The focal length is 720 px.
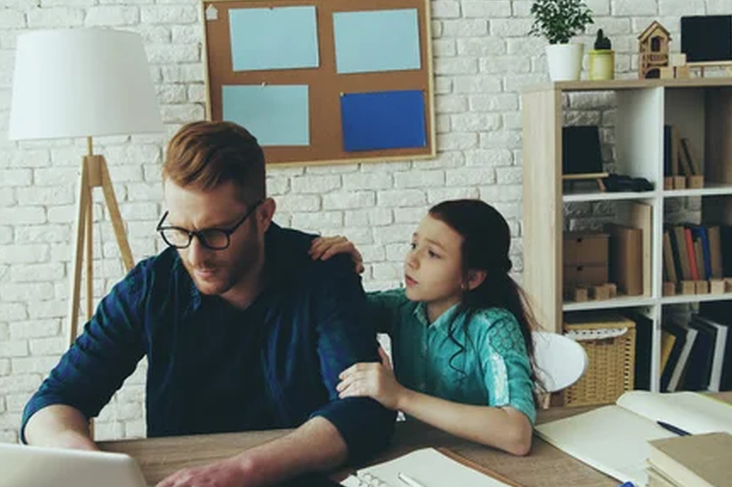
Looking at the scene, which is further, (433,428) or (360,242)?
(360,242)

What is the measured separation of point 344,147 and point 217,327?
5.36ft

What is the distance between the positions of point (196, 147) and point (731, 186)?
7.90 feet

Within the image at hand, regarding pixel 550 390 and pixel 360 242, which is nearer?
pixel 550 390

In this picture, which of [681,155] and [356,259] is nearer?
[356,259]

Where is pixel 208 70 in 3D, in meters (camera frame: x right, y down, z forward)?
(-0.65, -0.72, 2.99)

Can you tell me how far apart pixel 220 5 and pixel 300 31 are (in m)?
0.34

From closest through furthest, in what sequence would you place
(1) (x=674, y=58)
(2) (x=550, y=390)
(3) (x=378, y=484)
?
(3) (x=378, y=484) < (2) (x=550, y=390) < (1) (x=674, y=58)

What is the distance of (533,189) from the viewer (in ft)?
9.90

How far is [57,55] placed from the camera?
8.02 ft

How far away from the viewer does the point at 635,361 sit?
3026 mm

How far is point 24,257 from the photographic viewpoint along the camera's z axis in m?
3.04

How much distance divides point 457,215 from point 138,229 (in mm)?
1811

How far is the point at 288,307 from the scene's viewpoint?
5.27 feet

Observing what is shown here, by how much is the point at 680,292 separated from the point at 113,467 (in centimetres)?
265

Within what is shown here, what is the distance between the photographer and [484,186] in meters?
3.20

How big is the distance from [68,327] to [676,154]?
2462mm

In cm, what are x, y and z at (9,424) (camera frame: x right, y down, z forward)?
(-149, 75, 309)

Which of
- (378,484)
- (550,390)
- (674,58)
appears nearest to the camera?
(378,484)

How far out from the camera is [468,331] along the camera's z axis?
1.63 m

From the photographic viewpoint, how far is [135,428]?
10.4 ft

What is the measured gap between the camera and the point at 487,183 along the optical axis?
126 inches

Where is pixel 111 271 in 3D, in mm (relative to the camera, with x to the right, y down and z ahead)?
(-1073, 117, 3089)
